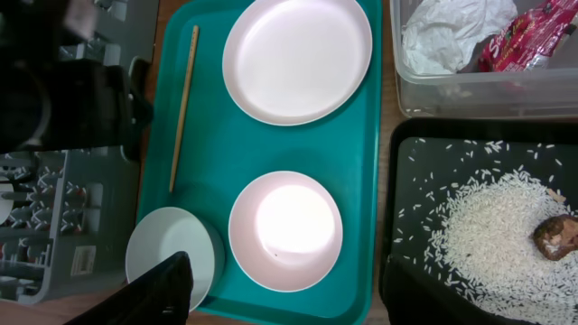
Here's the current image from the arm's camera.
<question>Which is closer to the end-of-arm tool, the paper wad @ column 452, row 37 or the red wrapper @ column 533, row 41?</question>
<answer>the paper wad</answer>
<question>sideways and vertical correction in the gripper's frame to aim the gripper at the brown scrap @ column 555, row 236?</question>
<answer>right: 9.1 inches / down: 3.6 inches</answer>
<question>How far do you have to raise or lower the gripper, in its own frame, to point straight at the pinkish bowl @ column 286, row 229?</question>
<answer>down: 5.4 inches</answer>
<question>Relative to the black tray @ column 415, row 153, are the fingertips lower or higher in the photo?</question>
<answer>lower</answer>
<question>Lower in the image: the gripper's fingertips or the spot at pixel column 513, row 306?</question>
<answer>the spot at pixel column 513, row 306</answer>
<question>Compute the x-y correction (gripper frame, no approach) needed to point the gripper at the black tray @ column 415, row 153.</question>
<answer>right: 5.4 inches / down: 2.0 inches</answer>
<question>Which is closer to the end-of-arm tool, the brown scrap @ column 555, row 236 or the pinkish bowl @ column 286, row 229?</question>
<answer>the pinkish bowl</answer>
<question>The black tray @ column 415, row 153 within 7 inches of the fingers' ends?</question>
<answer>no</answer>
